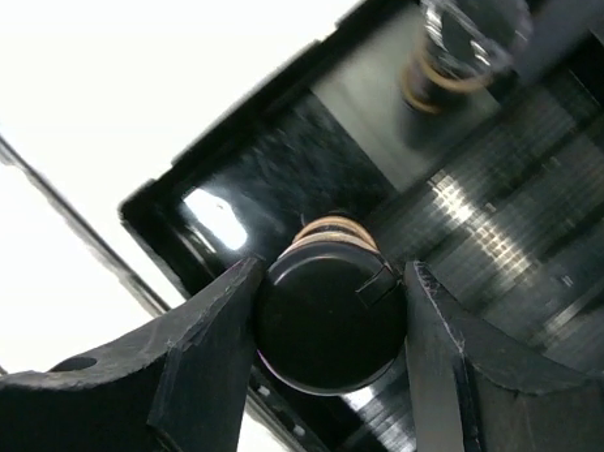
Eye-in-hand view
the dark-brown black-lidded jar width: 0.04 metres
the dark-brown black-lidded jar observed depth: 0.13 metres
